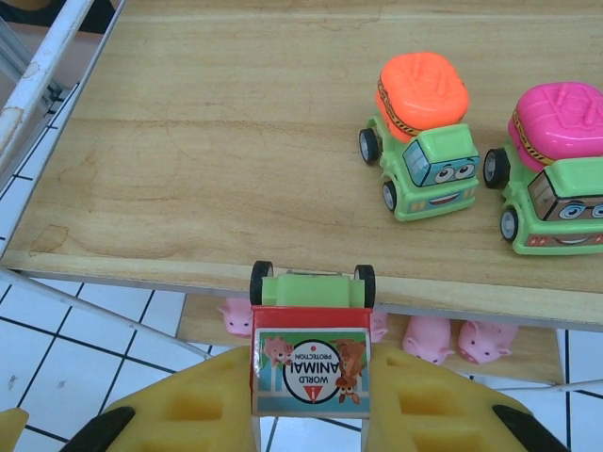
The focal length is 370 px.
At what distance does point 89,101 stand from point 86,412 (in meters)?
0.402

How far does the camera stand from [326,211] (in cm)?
14.2

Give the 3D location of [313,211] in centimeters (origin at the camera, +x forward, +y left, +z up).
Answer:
(14.2, -0.5, 0.7)

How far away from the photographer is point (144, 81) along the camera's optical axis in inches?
7.04

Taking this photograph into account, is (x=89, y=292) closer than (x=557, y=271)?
No

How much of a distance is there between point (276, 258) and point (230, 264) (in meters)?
0.017

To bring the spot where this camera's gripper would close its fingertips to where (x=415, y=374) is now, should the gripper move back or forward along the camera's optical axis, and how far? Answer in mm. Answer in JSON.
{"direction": "back", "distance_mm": 20}

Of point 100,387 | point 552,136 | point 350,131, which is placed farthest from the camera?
point 100,387

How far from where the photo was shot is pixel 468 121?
0.155 meters

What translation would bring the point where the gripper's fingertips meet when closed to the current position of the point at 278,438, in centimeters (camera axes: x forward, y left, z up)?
(31.2, 2.7, -19.4)

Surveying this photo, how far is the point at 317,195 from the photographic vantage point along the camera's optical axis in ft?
0.475

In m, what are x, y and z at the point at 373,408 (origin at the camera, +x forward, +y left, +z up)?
(0.065, -0.013, -0.031)

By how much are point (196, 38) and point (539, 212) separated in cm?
17.4

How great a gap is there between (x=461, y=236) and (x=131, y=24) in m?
0.198

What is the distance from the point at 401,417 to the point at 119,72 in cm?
19.6

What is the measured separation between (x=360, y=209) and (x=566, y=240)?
6.7cm

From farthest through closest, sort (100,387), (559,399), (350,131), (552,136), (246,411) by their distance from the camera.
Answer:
(100,387), (559,399), (350,131), (552,136), (246,411)

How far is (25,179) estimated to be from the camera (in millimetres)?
578

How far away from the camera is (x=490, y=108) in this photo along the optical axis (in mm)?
156

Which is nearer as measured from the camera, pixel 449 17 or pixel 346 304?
pixel 346 304

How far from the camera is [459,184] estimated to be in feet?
0.399

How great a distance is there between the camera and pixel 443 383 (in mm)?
69

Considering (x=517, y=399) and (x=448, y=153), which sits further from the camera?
(x=517, y=399)

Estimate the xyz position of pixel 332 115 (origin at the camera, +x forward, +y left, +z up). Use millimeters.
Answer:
(161, -13, 50)

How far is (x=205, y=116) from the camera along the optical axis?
166mm

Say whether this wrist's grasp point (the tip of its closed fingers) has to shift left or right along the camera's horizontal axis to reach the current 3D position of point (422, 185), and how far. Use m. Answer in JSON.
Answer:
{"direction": "right", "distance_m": 0.037}

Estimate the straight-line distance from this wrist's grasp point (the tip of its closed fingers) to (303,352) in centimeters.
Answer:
2.1
